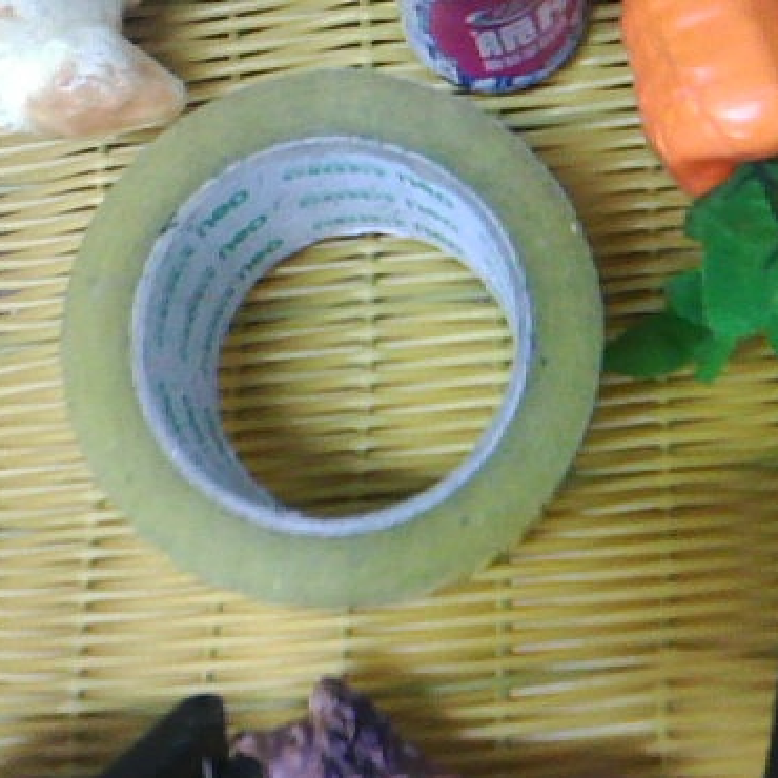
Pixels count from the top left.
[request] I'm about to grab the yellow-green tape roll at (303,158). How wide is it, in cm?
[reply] Around 11.0 cm across.
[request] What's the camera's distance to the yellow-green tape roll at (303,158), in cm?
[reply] Close to 22.0 cm.
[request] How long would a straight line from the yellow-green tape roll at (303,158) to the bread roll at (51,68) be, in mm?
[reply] roughly 68 mm
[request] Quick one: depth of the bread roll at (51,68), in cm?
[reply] Maybe 23.8 cm.
